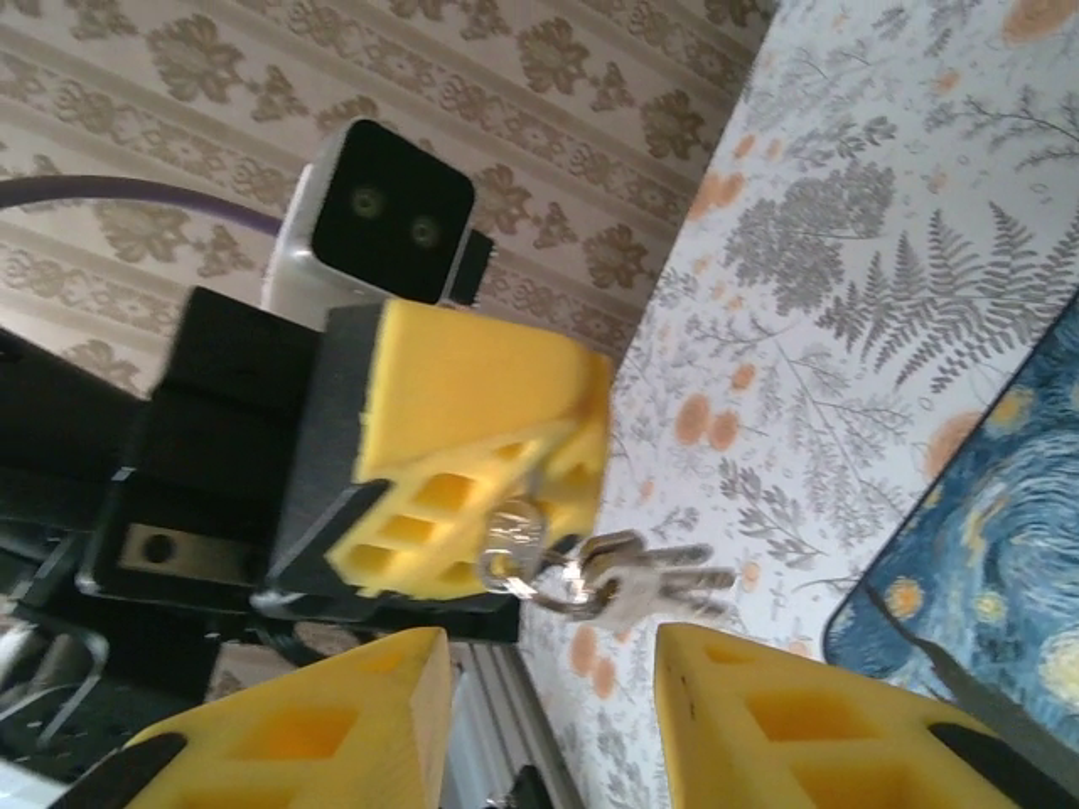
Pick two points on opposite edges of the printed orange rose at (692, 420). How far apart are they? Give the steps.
Actual size: about 3.9 cm
Edge pixels: (683, 444), (702, 396)
Apparent size = sqrt((702 - 683)^2 + (444 - 396)^2) = 52 px
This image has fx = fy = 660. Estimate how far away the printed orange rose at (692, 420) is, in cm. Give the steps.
Depth = focal length * actual size / apparent size = 660 * 3.9 / 52 = 49.5 cm
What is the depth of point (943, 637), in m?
0.201
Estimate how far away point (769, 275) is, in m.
0.465
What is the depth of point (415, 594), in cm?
13.5
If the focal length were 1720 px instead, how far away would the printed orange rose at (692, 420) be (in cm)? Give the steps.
Depth = focal length * actual size / apparent size = 1720 * 3.9 / 52 = 129.0 cm
